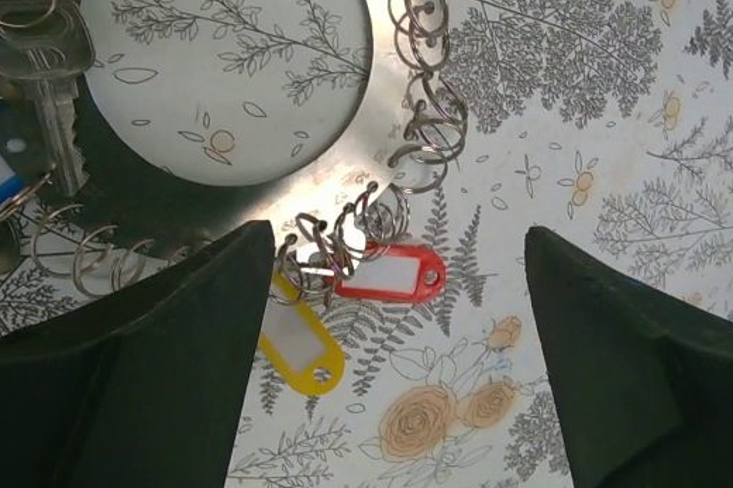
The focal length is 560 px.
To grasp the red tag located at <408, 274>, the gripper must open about 2.3 centimetres.
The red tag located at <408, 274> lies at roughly 21.9 centimetres from the camera.
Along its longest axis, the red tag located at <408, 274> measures 3.8 centimetres.
